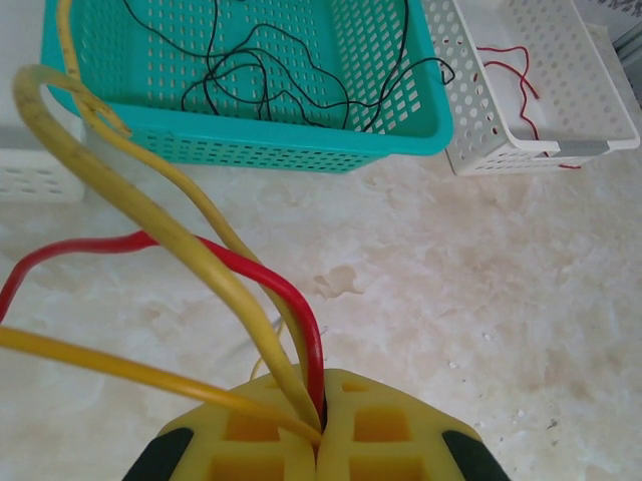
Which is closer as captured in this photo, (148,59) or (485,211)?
(148,59)

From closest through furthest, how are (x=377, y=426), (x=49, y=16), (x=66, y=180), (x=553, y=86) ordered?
1. (x=377, y=426)
2. (x=49, y=16)
3. (x=66, y=180)
4. (x=553, y=86)

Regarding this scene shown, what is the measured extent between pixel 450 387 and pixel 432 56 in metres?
0.276

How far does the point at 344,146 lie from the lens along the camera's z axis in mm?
252

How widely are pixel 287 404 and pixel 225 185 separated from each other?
0.903ft

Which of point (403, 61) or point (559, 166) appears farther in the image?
point (559, 166)

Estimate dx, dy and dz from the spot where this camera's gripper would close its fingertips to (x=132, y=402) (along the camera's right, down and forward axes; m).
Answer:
(-0.119, 0.069, 0.160)

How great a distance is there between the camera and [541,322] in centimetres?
40.4

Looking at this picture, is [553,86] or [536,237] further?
[553,86]

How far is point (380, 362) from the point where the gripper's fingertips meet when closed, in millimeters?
246

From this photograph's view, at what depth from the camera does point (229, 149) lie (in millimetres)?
280

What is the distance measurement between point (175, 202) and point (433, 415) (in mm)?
278

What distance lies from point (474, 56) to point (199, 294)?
33.3 cm

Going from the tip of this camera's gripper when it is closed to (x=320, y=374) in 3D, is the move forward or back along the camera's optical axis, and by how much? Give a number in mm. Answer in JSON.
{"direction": "back", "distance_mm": 19}

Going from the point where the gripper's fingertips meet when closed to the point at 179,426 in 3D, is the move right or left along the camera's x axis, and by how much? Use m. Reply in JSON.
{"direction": "left", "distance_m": 0.023}

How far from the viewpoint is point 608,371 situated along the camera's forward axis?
1.361 feet

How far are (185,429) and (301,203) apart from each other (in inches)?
11.46

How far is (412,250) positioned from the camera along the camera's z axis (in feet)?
1.229

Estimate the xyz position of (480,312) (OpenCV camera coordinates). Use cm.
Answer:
(16.1, 6.6, 37.9)

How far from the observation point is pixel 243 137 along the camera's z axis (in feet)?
0.750

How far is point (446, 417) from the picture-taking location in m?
0.068

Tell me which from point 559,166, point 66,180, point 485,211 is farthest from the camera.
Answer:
point 559,166

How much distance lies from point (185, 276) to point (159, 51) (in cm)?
20.2

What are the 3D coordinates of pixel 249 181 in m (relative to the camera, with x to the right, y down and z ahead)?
(-0.055, -0.053, 0.336)

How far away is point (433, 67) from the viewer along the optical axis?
0.307 m

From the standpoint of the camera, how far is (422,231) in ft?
1.267

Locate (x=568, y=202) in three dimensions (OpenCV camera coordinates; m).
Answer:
(0.314, -0.051, 0.484)
